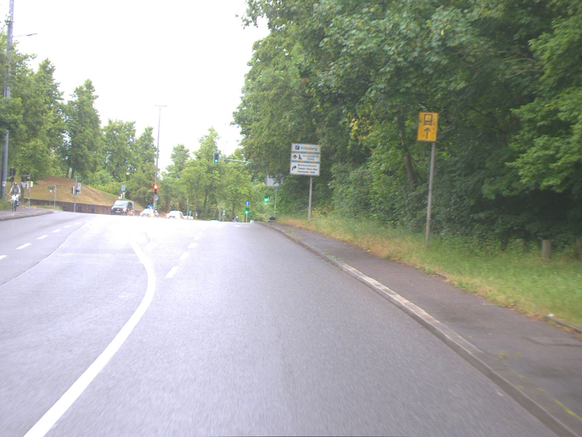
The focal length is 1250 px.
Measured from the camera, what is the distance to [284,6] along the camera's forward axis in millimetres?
29780

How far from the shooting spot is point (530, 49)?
26.5m

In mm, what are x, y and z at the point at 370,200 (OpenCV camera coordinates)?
(2967, -687, 46742)

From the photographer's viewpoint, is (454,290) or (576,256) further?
(576,256)

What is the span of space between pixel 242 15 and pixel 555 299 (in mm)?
15982

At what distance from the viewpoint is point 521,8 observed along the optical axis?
88.2 feet

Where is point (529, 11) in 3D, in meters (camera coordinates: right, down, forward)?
(5.01, -4.32, 26.21)

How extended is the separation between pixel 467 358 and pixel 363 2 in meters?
17.8

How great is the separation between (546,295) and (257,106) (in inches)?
2261

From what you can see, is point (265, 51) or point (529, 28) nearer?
point (529, 28)

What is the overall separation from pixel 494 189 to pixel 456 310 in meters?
12.3

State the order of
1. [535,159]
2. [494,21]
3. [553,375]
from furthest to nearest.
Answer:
1. [494,21]
2. [535,159]
3. [553,375]

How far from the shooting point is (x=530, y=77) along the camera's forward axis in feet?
85.2

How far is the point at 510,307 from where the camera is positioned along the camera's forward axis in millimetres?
16170

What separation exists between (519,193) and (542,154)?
3406 mm

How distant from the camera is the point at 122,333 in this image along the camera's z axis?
13234 mm

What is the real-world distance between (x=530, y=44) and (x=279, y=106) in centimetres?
3557

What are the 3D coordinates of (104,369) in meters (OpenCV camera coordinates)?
(-1.59, 1.28, 10.68)

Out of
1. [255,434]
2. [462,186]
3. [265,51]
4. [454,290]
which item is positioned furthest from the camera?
[265,51]

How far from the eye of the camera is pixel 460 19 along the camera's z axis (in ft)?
80.6

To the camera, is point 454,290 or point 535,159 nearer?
point 454,290

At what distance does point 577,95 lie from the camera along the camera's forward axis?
22.3 metres

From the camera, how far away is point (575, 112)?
2191 cm
